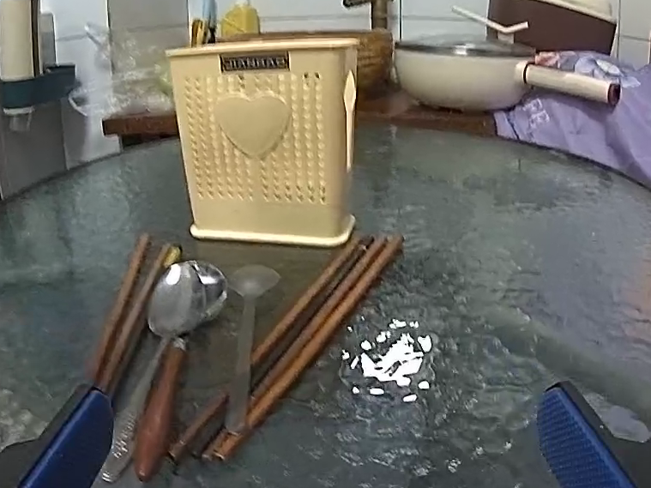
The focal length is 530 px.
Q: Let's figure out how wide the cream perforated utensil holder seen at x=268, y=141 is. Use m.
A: 0.14 meters
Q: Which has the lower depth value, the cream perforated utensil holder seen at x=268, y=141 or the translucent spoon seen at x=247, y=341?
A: the translucent spoon
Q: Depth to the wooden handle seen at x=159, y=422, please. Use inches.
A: 8 inches
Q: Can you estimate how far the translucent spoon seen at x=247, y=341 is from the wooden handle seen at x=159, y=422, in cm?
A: 9 centimeters
